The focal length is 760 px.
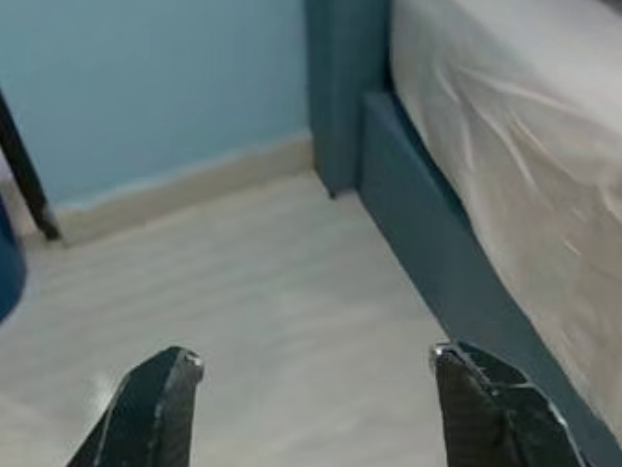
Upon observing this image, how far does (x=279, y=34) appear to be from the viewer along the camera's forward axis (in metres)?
0.978

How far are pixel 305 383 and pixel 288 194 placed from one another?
12.66 inches

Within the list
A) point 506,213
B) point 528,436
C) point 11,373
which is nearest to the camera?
point 528,436

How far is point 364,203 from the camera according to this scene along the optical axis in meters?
1.100

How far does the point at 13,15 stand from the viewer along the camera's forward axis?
2.706ft

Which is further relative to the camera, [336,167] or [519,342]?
[336,167]

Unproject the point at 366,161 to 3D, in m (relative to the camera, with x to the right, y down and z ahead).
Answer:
(0.073, -0.094, 1.036)

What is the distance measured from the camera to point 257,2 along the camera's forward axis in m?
0.934

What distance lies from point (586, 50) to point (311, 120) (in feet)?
1.571

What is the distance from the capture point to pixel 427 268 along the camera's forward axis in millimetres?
939

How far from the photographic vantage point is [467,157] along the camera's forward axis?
2.493 feet

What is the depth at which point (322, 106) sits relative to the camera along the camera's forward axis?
1019mm

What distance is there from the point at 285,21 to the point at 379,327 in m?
0.399

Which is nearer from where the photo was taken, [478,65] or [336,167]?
[478,65]

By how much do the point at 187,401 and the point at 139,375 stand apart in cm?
1.2

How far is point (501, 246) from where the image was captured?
2.382 feet

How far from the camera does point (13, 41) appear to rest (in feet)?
2.763

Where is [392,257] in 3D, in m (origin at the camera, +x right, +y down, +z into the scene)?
(0.108, 0.034, 1.035)

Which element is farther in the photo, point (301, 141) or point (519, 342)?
point (301, 141)

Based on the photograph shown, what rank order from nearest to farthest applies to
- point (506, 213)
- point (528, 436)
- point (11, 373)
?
point (528, 436) < point (506, 213) < point (11, 373)

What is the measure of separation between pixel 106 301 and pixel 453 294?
1.470 feet

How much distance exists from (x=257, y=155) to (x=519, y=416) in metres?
1.034

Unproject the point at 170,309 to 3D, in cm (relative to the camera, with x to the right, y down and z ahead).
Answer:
(-18.3, 10.0, 98.2)
